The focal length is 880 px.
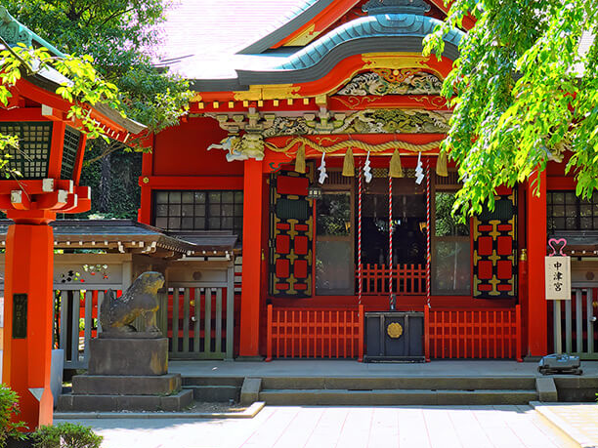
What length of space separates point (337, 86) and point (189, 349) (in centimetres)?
501

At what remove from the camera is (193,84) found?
1391 centimetres

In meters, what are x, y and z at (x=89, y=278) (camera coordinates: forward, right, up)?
(13.18, -3.02, -0.78)

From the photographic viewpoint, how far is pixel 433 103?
14158mm

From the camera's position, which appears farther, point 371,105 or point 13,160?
point 371,105

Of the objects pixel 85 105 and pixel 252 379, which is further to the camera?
pixel 252 379

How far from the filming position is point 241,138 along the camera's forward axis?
14853 millimetres

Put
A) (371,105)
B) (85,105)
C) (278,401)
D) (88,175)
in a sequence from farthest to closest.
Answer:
1. (88,175)
2. (371,105)
3. (278,401)
4. (85,105)

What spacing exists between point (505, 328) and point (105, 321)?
6718mm

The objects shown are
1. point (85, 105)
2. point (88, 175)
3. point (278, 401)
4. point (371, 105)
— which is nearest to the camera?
point (85, 105)

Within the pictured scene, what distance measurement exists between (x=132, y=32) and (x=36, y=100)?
6.22m

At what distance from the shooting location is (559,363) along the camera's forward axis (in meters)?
12.7

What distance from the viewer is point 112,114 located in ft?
26.4

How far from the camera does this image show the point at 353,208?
630 inches

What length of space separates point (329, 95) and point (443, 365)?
4.73m

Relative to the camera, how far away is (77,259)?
1311cm

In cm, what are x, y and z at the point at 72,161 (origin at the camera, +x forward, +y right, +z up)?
(778, -193, 55)

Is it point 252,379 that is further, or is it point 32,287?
point 252,379

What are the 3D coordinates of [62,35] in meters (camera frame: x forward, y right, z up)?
(12.58, -3.29, 2.64)

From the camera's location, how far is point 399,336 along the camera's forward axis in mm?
14554

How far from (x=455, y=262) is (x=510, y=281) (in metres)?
1.04

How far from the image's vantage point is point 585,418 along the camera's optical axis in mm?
10664

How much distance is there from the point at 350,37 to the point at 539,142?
7.56 m
